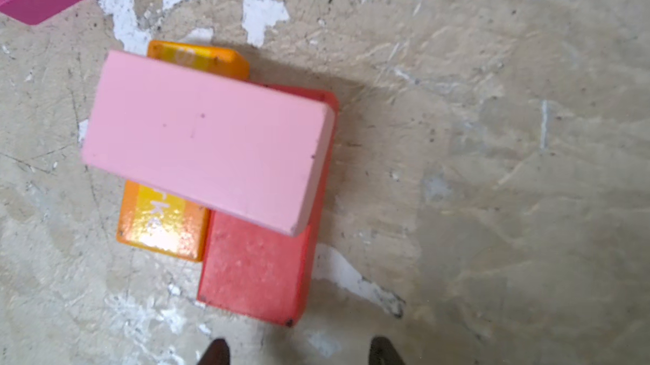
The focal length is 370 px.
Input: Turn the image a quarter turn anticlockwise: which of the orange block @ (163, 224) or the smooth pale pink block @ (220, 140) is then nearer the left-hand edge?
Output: the smooth pale pink block
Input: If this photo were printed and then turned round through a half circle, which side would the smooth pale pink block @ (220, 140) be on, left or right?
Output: right
